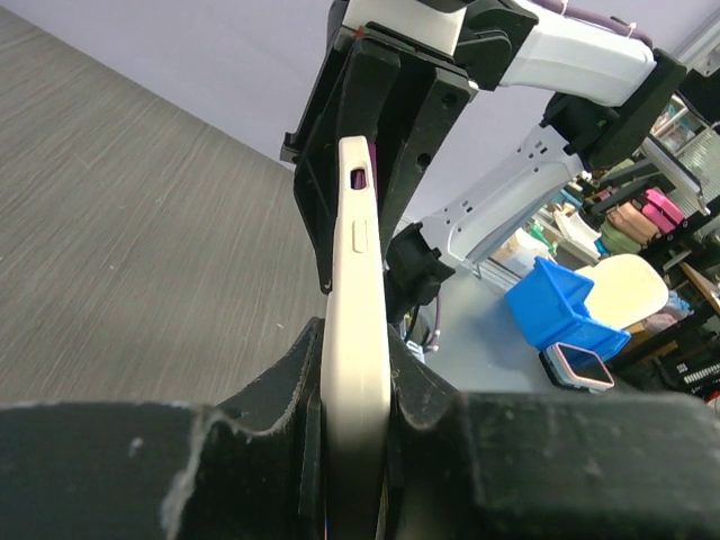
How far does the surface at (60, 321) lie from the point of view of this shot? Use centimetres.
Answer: I'd say 39.1 cm.
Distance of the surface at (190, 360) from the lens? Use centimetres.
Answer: Looks like 43.9 cm.
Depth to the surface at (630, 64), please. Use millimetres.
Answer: It's 388 mm away.
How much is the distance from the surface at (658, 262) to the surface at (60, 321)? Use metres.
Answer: Estimated: 4.796 m.
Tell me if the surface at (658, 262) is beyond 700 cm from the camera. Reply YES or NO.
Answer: NO
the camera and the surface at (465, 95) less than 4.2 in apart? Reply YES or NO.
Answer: NO
